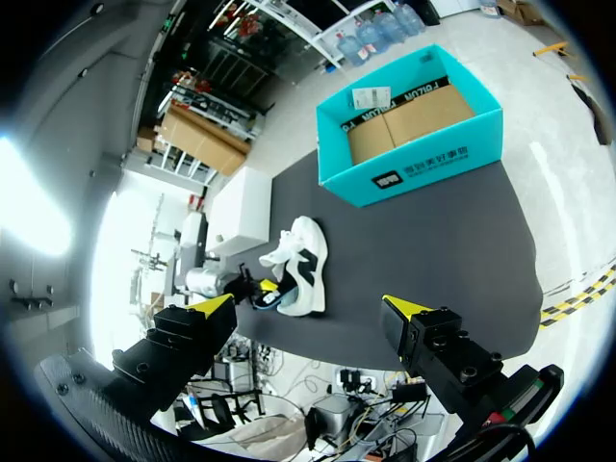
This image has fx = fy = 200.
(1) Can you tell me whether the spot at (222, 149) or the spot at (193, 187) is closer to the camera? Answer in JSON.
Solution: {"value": "spot at (222, 149)"}
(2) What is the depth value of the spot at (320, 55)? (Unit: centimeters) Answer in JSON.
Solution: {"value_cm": 261}
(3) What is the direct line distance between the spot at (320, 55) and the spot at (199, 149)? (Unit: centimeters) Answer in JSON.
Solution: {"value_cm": 274}
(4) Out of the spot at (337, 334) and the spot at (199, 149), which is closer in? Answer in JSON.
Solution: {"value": "spot at (337, 334)"}
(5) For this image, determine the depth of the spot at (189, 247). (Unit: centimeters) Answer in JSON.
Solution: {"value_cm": 189}
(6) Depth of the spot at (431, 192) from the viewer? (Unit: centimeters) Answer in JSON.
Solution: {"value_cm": 39}
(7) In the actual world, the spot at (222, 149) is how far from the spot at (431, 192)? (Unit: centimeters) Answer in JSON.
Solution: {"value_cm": 352}
